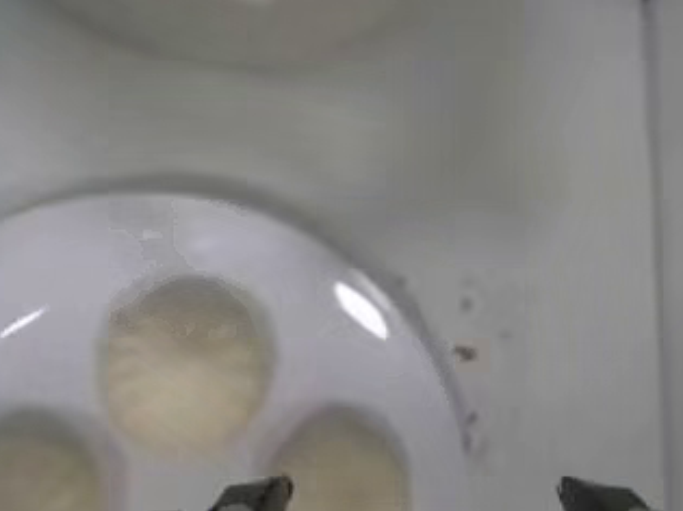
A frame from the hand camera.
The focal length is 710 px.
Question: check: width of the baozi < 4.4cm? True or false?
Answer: False

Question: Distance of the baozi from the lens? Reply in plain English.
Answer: Roughly 36.4cm.

